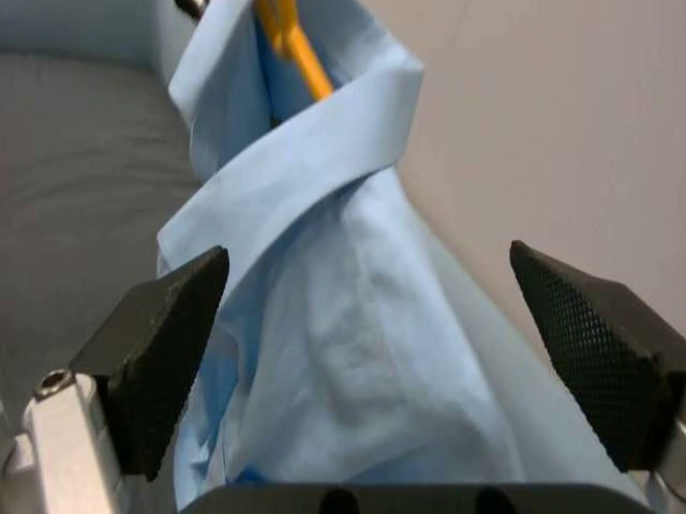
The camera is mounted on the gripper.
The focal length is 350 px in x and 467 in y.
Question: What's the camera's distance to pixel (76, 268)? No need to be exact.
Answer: 0.65 m.

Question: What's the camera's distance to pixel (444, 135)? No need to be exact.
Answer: 0.70 m.

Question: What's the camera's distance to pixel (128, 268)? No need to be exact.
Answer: 0.69 m.

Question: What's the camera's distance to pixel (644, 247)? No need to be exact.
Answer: 0.50 m.

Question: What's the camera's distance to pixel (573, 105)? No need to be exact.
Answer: 0.54 m.

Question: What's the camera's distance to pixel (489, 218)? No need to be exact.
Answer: 0.67 m.

